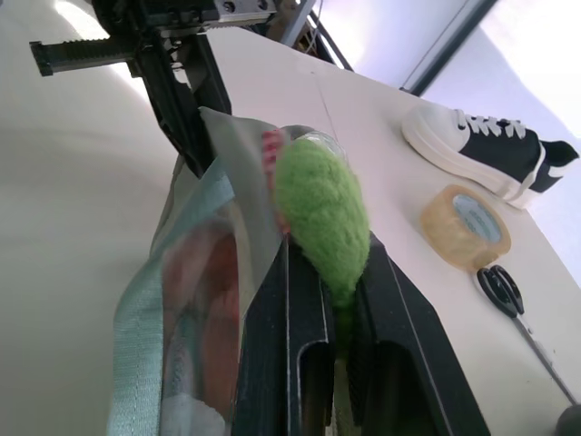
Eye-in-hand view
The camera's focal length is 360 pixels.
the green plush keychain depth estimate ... 0.07 metres
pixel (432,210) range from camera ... 0.44 metres
